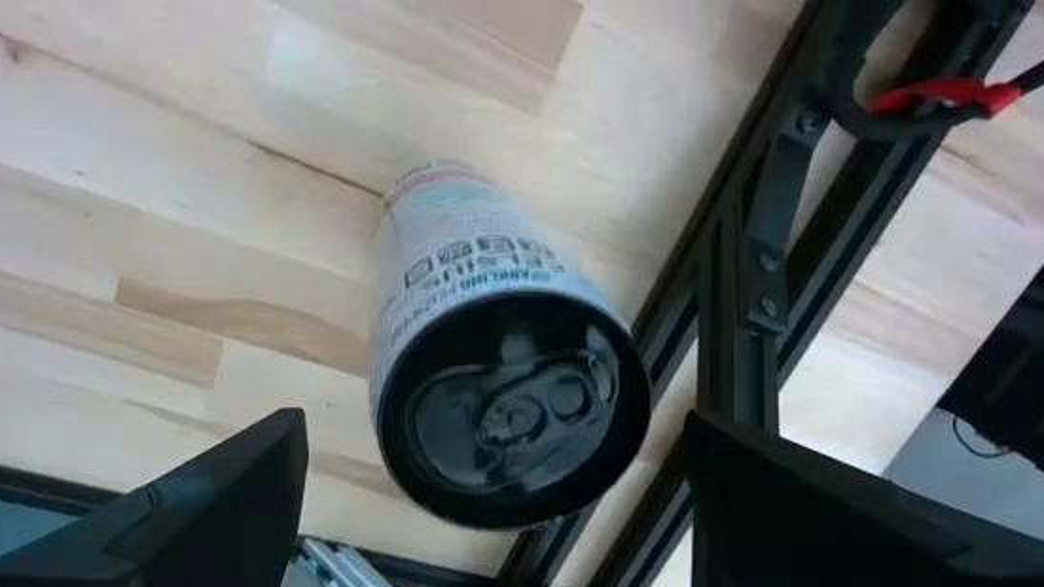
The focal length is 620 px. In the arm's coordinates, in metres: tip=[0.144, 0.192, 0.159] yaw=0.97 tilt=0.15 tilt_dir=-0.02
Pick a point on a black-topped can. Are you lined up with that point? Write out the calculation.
Black-topped can: at (508, 387)
Going straight down, the gripper lands at: (501, 403)
Offset right in the picture ≈ 0.001 m
Offset up in the picture ≈ 0.003 m
Picture right, in the arm's axes = (cos(yaw), sin(yaw)) = (cos(0.97), sin(0.97)) = (0.565, 0.825)
Picture up, in the arm's axes = (-sin(yaw), cos(yaw)) = (-0.825, 0.565)
Move = offset right · picture right + offset up · picture up = 0.001 · (0.565, 0.825) + 0.003 · (-0.825, 0.565) = (-0.002, 0.003) m
New position = tip + move = (0.144, 0.192) + (-0.002, 0.003) = (0.142, 0.195) m
Distance to move = √((-0.002)² + 0.003²) = 0.004 m
Lined up (within 0.02 m)? 0.004 < 0.02, so yes
